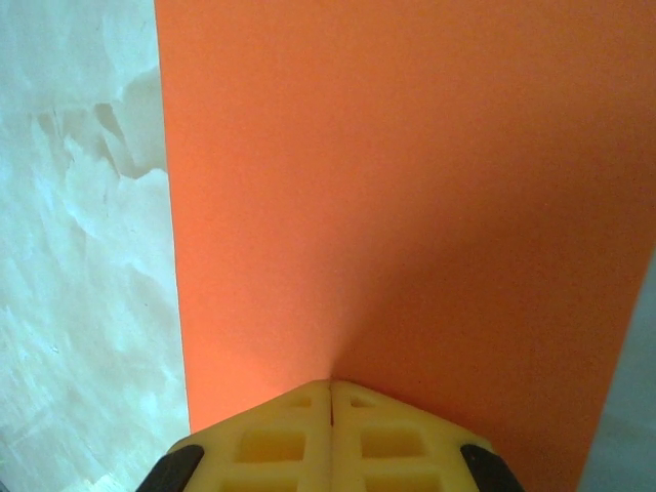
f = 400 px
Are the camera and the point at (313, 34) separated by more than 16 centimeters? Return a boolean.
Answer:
false
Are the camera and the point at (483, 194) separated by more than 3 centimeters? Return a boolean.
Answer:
true
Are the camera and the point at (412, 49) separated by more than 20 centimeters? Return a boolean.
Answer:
false
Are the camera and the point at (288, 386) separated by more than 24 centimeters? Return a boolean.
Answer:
false
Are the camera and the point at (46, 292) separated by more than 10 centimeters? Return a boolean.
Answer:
true
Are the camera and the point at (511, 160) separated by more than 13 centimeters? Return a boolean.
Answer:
false
